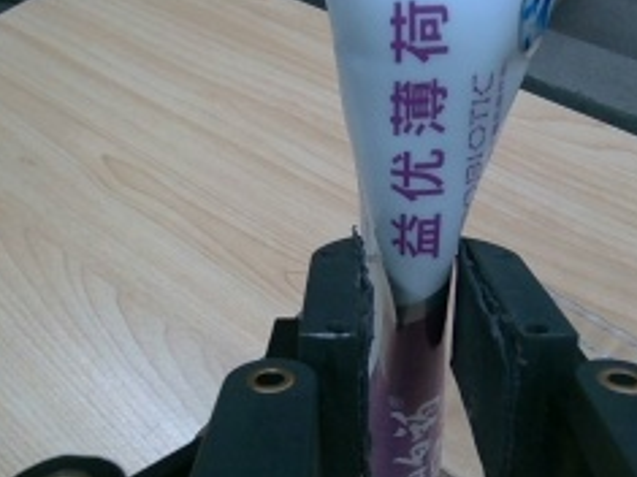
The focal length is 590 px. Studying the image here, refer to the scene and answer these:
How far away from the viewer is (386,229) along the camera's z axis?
0.08 metres

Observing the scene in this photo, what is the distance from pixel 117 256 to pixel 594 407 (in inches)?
9.80

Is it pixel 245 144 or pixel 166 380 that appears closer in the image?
pixel 166 380

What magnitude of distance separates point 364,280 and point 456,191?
2.2 cm

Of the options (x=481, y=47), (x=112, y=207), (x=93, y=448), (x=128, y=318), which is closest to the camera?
(x=481, y=47)

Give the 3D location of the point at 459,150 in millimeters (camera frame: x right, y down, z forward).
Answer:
(18, -11, 74)

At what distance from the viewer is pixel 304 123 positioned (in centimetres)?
33.5

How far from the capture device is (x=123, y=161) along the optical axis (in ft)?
1.05

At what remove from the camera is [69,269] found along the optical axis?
27.4cm

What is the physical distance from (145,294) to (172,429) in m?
0.07

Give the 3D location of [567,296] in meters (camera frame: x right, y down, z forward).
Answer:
(0.113, 0.026, 0.258)

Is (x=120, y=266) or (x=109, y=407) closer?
(x=109, y=407)

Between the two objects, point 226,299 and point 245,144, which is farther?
point 245,144

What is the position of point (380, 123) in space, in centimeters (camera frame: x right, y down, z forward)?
(0.8, -1.4, 7.4)

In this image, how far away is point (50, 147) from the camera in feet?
1.07

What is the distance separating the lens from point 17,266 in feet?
0.91

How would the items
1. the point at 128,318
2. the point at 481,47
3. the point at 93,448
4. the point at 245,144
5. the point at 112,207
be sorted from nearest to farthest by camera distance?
the point at 481,47 → the point at 93,448 → the point at 128,318 → the point at 112,207 → the point at 245,144

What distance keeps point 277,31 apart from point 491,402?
1.166 ft

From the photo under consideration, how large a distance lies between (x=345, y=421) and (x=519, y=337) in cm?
2.5

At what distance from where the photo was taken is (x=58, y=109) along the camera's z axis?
1.136 feet

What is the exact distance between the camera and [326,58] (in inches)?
14.71

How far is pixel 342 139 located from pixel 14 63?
212 mm

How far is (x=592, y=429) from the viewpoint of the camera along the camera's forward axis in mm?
62
